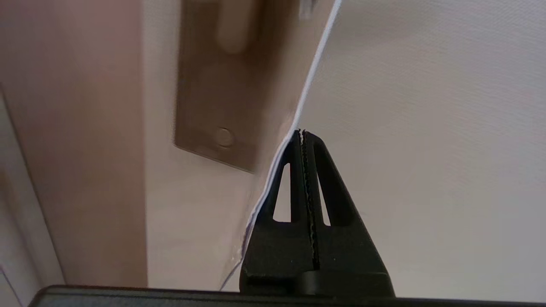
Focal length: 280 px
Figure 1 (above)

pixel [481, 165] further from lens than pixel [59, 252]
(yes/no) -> No.
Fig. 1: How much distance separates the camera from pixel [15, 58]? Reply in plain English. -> Roughly 0.349 metres from the viewpoint.
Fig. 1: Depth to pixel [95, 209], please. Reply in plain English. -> Its depth is about 0.483 metres.
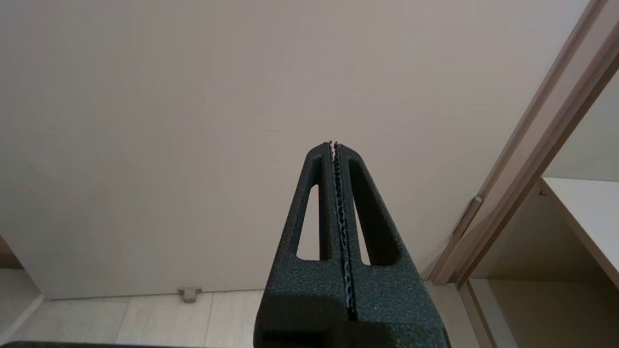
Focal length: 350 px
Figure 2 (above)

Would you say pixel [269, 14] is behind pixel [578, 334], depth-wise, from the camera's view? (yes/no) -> No.
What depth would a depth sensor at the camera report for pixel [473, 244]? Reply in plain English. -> The camera is 0.805 metres from pixel [473, 244].
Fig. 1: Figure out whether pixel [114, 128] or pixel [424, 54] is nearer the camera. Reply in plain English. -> It looks like pixel [424, 54] is nearer.
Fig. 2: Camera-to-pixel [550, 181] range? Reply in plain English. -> Around 0.635 metres.
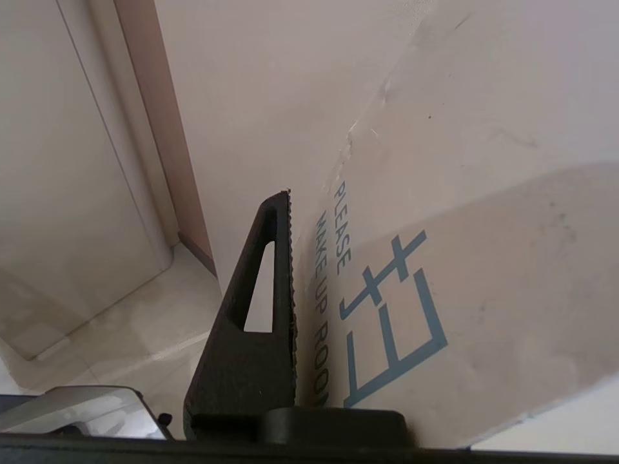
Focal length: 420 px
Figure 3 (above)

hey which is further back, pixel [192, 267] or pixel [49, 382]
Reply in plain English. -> Pixel [192, 267], I'd say.
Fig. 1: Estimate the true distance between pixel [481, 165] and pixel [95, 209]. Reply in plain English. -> 0.552 metres or so.
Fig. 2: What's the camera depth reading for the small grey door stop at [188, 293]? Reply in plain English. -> Around 0.815 metres.
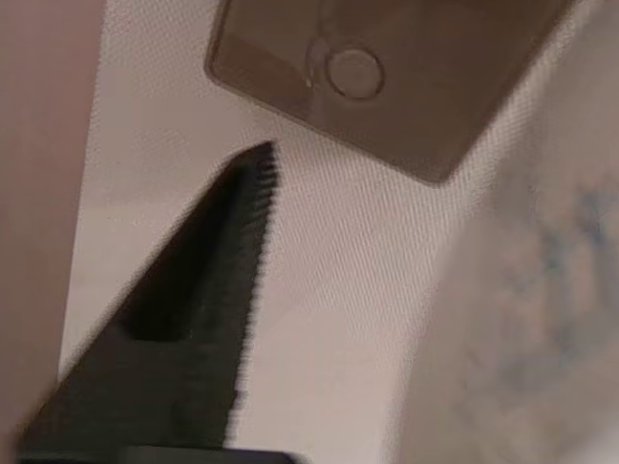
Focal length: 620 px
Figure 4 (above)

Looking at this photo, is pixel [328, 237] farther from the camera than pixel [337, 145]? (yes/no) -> Yes.
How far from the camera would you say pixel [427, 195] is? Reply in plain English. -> Estimated at 0.175 metres.
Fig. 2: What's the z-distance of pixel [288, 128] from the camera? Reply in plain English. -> 0.563 metres or so.
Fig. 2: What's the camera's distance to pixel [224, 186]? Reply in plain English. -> Its depth is about 0.631 metres.
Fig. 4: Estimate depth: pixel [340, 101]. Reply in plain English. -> It's about 0.150 metres away.
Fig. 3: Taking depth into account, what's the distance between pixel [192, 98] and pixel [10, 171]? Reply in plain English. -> My estimate is 0.452 metres.
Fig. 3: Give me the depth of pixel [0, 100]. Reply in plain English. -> I'd say 0.628 metres.
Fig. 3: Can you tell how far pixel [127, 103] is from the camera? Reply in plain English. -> About 0.808 metres from the camera.
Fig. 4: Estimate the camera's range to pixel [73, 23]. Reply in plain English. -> About 0.299 metres from the camera.
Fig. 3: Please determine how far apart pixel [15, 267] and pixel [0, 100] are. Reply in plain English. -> About 0.351 metres.
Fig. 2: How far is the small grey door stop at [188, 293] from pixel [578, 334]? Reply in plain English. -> It's about 0.909 metres.
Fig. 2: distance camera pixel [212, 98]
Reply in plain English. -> I'd estimate 0.512 metres.
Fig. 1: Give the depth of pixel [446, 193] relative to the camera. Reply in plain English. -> 0.165 metres or so.
